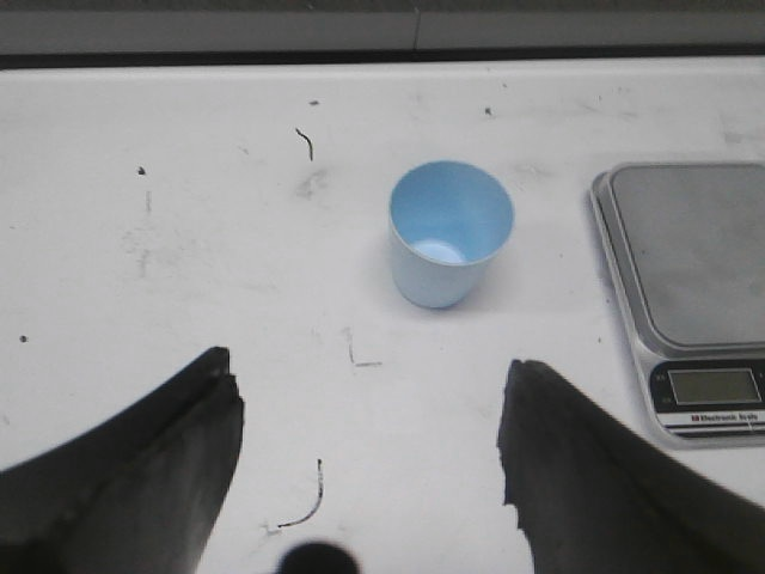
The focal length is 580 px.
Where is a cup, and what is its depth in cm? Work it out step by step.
Position in the image: (451, 233)
Opposite edges: (451, 160), (451, 306)
Span in the image = 306 - 160 = 146 px
True span ≈ 9.8 cm
Depth = focal length * true span / span in the image = 580 * 9.8 / 146 = 38.9 cm
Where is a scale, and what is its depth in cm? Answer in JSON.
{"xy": [693, 293], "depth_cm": 37.7}
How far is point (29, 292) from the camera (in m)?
0.389
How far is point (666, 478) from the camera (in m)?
0.075
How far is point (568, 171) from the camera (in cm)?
46.9
